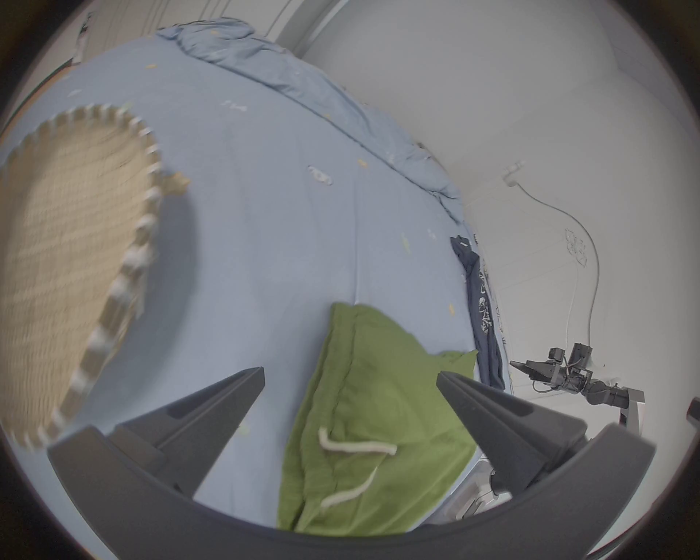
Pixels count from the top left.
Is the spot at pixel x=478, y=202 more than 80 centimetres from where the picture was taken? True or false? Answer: True
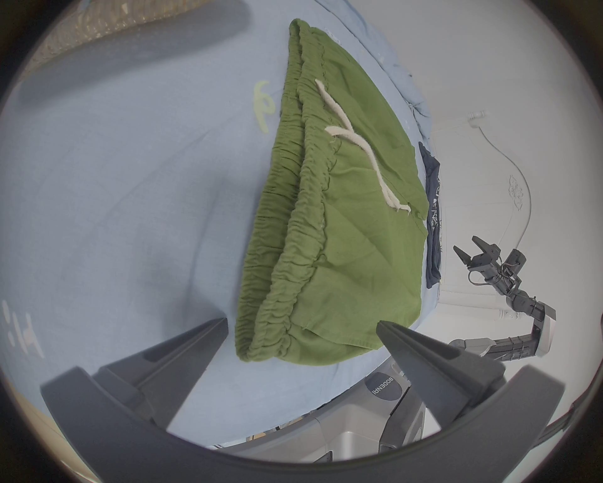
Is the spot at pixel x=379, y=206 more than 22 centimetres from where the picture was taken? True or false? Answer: False
